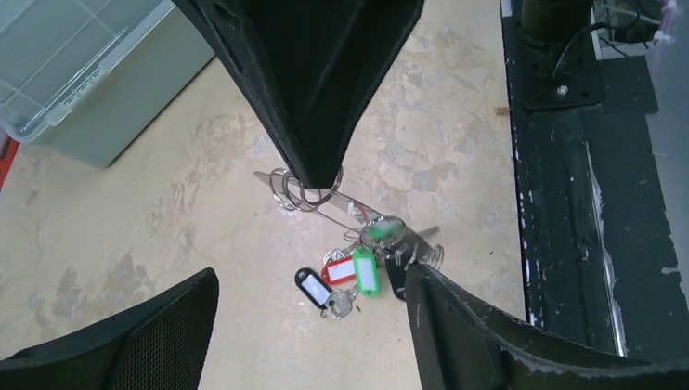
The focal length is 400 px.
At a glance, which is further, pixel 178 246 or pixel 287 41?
pixel 178 246

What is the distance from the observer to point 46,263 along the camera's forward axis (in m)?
0.50

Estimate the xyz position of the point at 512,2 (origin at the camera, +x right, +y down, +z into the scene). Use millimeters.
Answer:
(192, -221, 463)

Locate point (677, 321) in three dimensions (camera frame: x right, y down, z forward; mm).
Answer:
(253, 96, 301)

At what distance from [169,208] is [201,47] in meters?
0.22

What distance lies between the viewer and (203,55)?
539 mm

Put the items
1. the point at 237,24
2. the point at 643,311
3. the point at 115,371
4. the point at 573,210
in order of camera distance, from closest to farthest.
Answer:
1. the point at 115,371
2. the point at 237,24
3. the point at 643,311
4. the point at 573,210

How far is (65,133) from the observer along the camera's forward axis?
17.75 inches

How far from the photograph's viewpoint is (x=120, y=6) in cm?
42.6

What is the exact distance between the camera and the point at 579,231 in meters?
0.35

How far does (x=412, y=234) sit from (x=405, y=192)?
0.05 meters

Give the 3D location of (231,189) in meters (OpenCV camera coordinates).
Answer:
(-0.133, -0.006, 0.466)

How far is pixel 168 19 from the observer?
18.05 inches

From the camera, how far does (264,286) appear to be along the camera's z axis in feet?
1.34

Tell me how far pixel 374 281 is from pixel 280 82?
0.27 m

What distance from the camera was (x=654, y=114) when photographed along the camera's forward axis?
36.5cm

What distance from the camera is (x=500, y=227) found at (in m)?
0.37

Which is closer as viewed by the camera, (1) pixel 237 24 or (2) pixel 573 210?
(1) pixel 237 24

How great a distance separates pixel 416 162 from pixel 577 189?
149 millimetres

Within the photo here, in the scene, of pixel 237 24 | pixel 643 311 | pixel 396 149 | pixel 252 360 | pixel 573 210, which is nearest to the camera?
pixel 237 24

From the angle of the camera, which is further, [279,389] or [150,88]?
[150,88]

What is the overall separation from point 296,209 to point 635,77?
0.36 meters

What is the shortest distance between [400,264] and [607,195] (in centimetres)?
19.0
